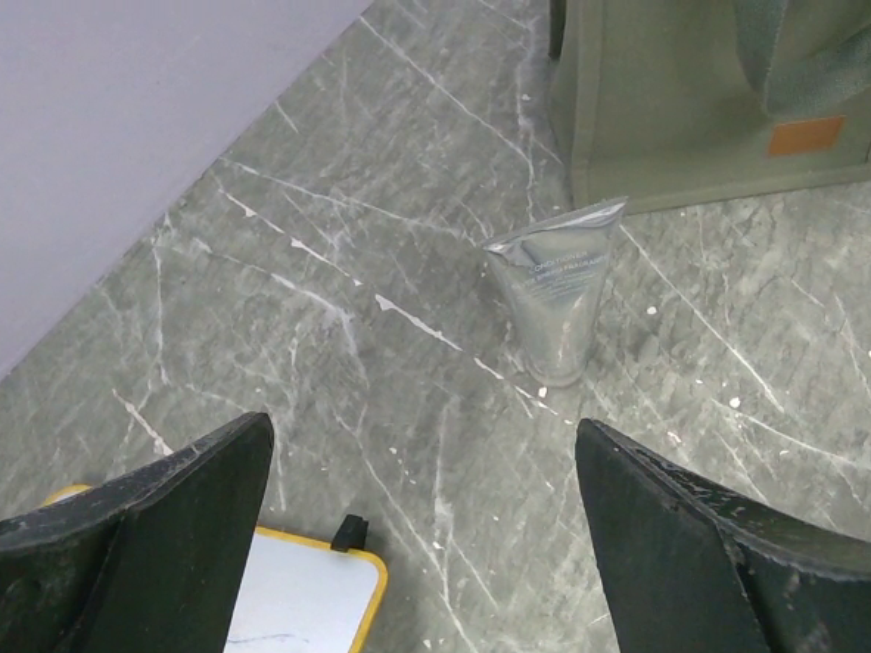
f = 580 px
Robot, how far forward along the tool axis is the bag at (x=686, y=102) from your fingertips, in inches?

12.6 in

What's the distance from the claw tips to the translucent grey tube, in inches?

7.4 in

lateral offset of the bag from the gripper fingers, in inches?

right by 7.0 in

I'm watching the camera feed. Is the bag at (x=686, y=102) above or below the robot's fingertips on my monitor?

above

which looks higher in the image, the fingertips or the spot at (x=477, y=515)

the fingertips

